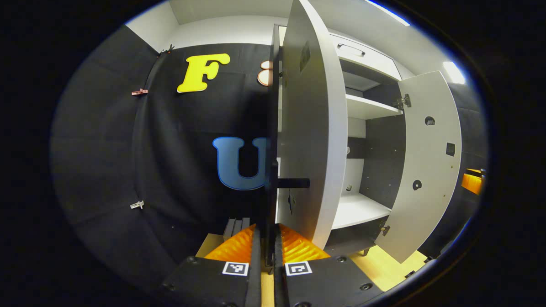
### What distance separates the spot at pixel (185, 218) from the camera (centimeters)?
68.6 cm

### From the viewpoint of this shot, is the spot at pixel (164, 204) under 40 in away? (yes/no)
Yes

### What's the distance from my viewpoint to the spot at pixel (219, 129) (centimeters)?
68.9 cm

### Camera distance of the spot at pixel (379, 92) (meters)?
0.500 m

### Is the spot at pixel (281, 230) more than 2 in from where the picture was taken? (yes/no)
Yes

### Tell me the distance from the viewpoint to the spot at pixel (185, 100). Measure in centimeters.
62.5 cm

